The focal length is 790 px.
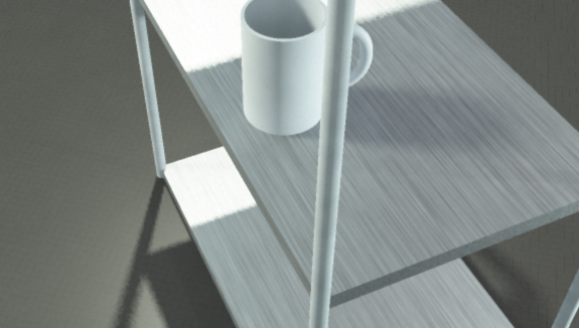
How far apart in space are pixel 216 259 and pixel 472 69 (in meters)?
0.359

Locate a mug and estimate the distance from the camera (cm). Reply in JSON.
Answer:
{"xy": [288, 63], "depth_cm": 58.3}

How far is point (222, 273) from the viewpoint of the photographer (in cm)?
87.2

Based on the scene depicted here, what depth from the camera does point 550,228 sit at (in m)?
0.941

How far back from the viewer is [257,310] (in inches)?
33.08

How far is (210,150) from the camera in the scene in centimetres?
102.2

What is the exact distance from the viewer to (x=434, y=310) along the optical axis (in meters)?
0.844

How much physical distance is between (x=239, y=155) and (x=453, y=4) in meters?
0.733

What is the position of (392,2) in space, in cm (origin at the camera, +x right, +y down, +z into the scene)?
(9.8, -15.4, 76.2)

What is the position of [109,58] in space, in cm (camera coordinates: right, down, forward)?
(-26.3, -15.4, 114.8)

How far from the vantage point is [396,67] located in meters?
0.695

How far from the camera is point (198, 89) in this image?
26.51 inches

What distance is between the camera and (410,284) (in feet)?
2.843
